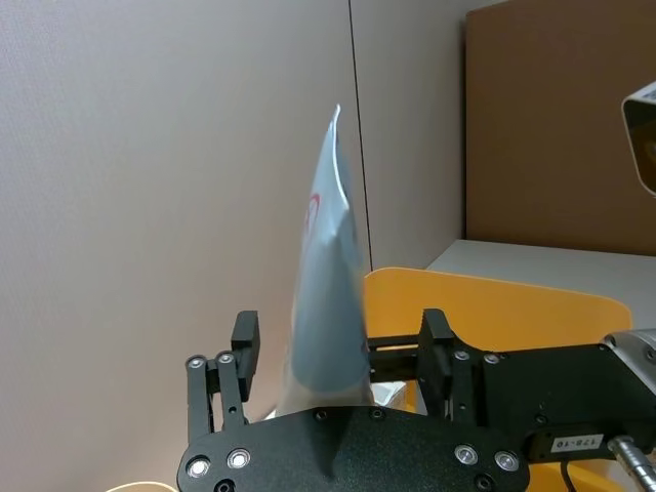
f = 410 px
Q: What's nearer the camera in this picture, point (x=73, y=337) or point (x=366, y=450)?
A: point (x=366, y=450)
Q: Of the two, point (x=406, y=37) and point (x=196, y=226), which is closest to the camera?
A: point (x=196, y=226)
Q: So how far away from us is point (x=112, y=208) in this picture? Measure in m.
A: 0.316 meters
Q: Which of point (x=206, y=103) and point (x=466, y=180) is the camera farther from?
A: point (x=466, y=180)
